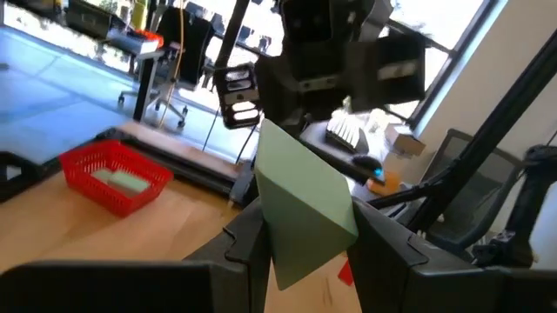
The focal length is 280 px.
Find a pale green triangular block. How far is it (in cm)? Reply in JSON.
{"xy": [305, 192], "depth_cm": 8.3}
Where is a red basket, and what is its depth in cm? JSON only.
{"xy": [105, 155], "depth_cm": 54.7}
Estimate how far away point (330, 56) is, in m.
0.26
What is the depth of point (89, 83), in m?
2.97
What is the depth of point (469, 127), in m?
2.93
